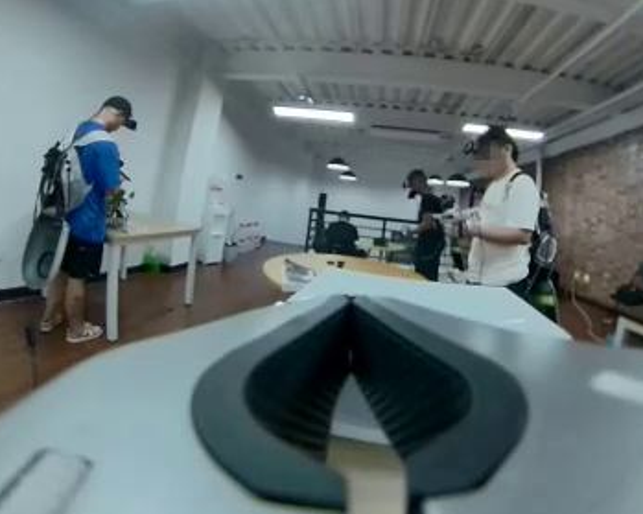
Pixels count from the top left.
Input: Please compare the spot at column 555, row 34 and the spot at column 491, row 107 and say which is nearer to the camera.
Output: the spot at column 555, row 34
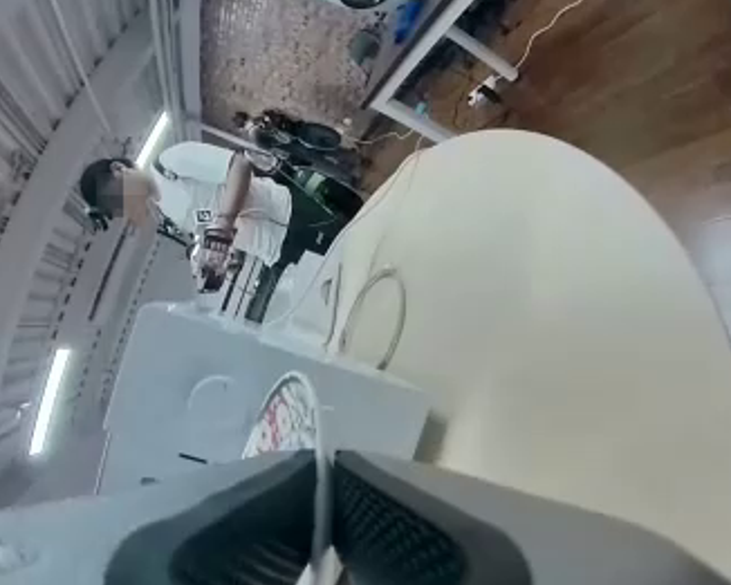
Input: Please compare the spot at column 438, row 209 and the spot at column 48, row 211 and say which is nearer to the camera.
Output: the spot at column 438, row 209
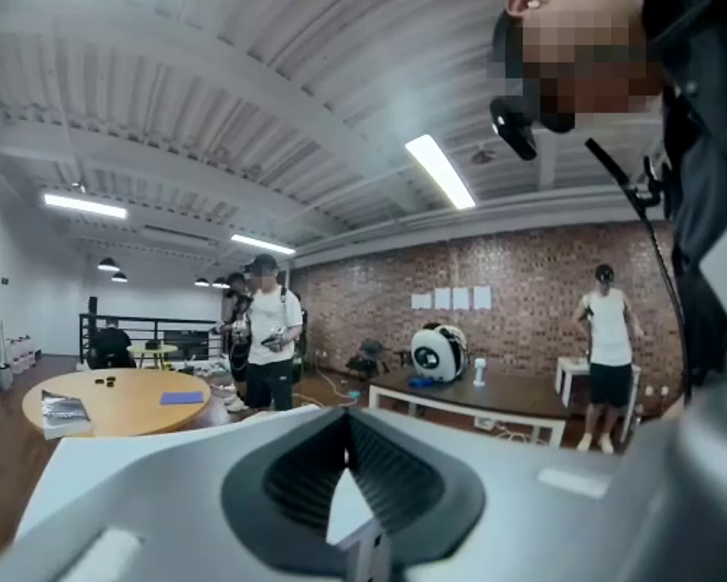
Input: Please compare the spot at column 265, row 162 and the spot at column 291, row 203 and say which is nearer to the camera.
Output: the spot at column 265, row 162
